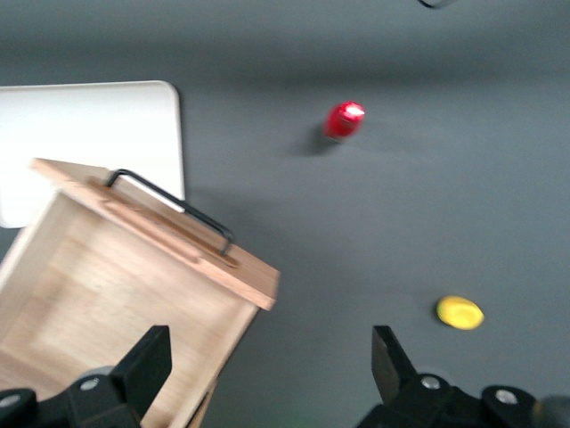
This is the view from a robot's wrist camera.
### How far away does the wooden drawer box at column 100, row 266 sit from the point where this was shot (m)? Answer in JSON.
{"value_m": 0.477}

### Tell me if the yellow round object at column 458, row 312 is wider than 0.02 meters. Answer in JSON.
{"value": true}

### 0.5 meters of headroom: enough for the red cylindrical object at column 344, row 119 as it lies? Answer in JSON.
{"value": true}

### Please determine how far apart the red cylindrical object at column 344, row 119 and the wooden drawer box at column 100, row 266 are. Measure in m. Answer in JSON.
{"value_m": 0.401}

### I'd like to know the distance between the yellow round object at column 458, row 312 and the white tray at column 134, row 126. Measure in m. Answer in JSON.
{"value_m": 0.715}

